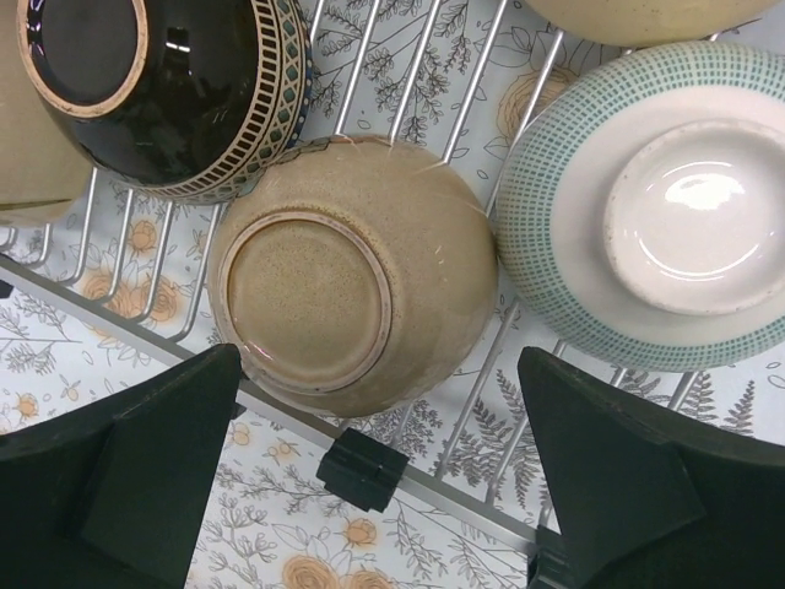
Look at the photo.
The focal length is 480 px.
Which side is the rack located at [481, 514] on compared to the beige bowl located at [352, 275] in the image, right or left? right
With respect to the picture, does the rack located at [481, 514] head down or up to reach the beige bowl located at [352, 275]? up
